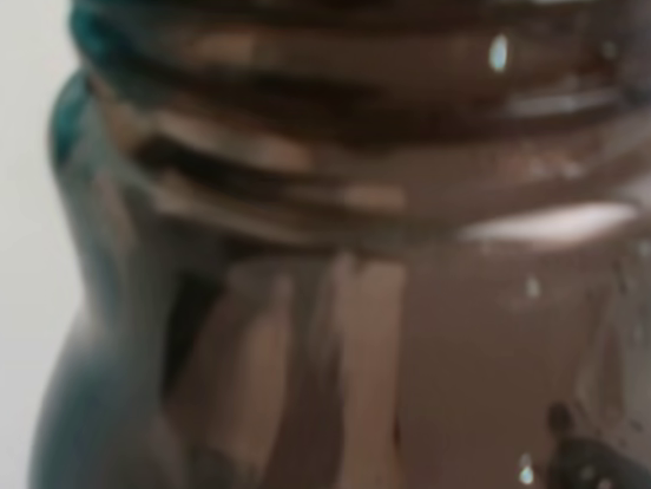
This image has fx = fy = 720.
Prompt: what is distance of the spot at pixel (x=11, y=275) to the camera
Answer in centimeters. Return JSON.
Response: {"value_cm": 23.0}

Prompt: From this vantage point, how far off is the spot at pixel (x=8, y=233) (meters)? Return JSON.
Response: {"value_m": 0.227}

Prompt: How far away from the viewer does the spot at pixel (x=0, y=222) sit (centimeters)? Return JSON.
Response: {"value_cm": 22.4}

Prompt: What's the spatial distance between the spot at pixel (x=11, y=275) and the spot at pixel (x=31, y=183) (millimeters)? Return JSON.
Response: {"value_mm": 30}

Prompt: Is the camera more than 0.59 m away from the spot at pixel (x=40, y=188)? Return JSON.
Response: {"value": false}

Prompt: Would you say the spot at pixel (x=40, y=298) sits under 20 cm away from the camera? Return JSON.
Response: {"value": false}

